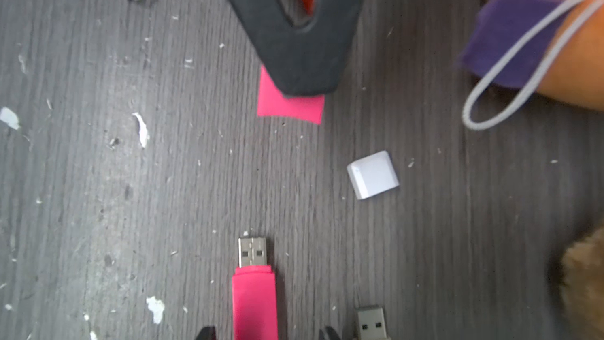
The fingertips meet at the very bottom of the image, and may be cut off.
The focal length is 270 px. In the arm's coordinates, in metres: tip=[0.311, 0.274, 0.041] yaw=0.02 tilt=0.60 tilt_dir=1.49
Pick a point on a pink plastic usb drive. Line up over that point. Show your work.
Pink plastic usb drive: at (256, 318)
Where the gripper would land: (271, 323)
Error right in the image ≈ -0.006 m
Error up in the image ≈ 0.002 m
Image right, in the arm's axes = (cos(yaw), sin(yaw)) = (cos(0.02), sin(0.02)) = (1.000, 0.020)
Image up, in the arm's axes = (-sin(yaw), cos(yaw)) = (-0.020, 1.000)
Move = error right × image right + error up × image up = -0.006 × (1.000, 0.020) + 0.002 × (-0.020, 1.000) = (-0.006, 0.002) m
Target = tip + move = (0.311, 0.274) + (-0.006, 0.002) = (0.305, 0.276) m
Distance to move = √((-0.006)² + 0.002²) = 0.006 m
Lined up already (within 0.02 m)? 0.006 < 0.02, so yes
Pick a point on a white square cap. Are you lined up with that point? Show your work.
White square cap: at (373, 175)
Where the gripper would land: (271, 323)
Error right in the image ≈ 0.044 m
Error up in the image ≈ 0.057 m
Image right, in the arm's axes = (cos(yaw), sin(yaw)) = (cos(0.02), sin(0.02)) = (1.000, 0.020)
Image up, in the arm's axes = (-sin(yaw), cos(yaw)) = (-0.020, 1.000)
Move = error right × image right + error up × image up = 0.044 × (1.000, 0.020) + 0.057 × (-0.020, 1.000) = (0.043, 0.058) m
Target = tip + move = (0.311, 0.274) + (0.043, 0.058) = (0.354, 0.332) m
Distance to move = √(0.043² + 0.058²) = 0.072 m
Lined up (within 0.02 m)? 0.072 ≥ 0.02, so no
